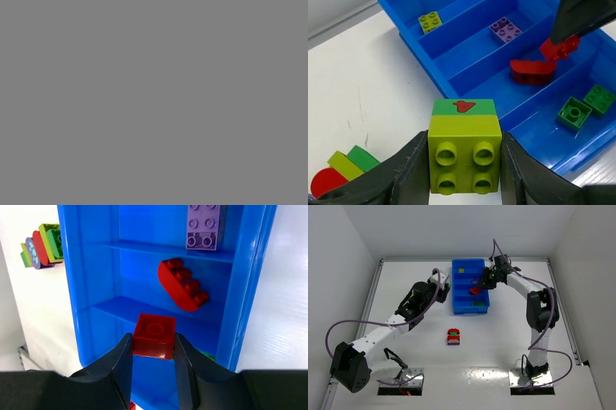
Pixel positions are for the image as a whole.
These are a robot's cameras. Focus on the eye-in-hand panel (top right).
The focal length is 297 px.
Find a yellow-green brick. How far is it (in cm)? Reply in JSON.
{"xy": [429, 21], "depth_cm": 46.7}
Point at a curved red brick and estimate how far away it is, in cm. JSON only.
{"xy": [531, 70], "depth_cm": 39.4}
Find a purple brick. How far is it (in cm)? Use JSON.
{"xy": [505, 30], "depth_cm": 44.1}
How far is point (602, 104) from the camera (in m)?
0.37
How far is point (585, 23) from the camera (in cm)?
28.5
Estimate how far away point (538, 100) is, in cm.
37.3
